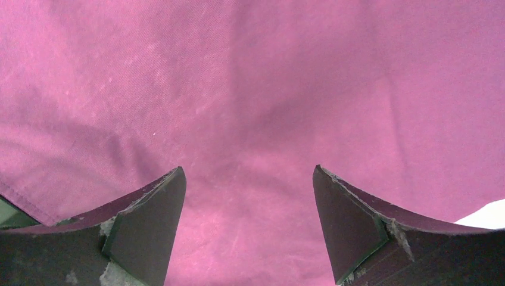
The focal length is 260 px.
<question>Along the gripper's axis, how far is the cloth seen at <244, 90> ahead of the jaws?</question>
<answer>64 millimetres</answer>
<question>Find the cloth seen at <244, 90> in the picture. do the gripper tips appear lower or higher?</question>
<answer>lower</answer>
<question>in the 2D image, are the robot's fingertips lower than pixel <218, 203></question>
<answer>no</answer>
